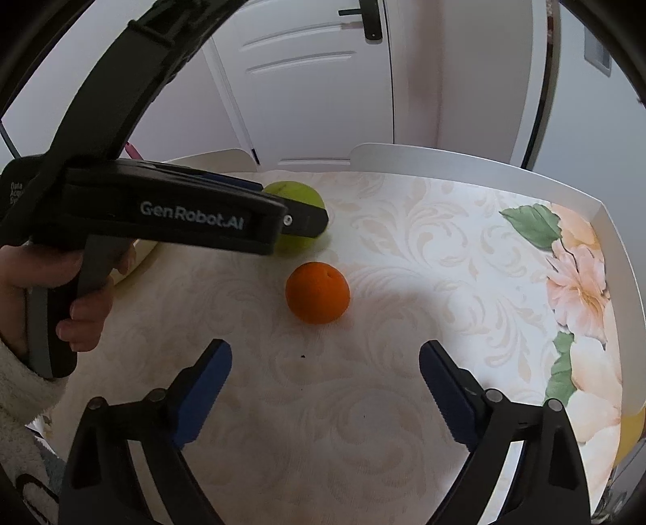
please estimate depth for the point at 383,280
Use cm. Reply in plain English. From where the picture was taken, the point at 383,280 is about 15.5 centimeters away.
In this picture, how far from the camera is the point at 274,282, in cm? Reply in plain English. Relative to the camera, the point at 274,282 sits at a depth of 16.8 centimeters.
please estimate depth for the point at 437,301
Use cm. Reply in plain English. Seen from the camera, the point at 437,301 lies at a depth of 14.1 centimeters.
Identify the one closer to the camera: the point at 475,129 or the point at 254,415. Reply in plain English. Looking at the point at 475,129 and the point at 254,415, the camera sits closer to the point at 254,415.
